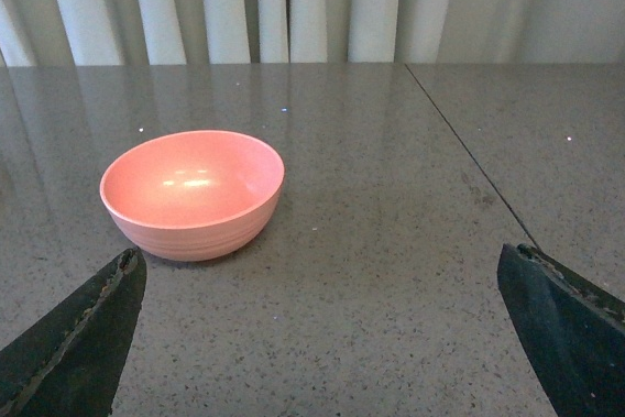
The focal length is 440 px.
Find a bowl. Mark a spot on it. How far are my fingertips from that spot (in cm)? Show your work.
Where the fingertips would meet: pixel (307, 256), depth: about 10.0 cm
Bowl: pixel (194, 191), depth: about 40.1 cm
Ahead = object depth - fingertip depth = 40.1 - 10.0 = 30.1 cm
Right of the fingertips: about -8.0 cm
Down from the fingertips: about 0.8 cm
Distance = sqrt(ahead^2 + right^2 + down^2) = sqrt(30.1^2 + (-8.0)^2 + 0.8^2) = 31.2 cm
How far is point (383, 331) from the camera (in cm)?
27.3
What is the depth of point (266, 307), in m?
0.292
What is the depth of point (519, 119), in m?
0.532
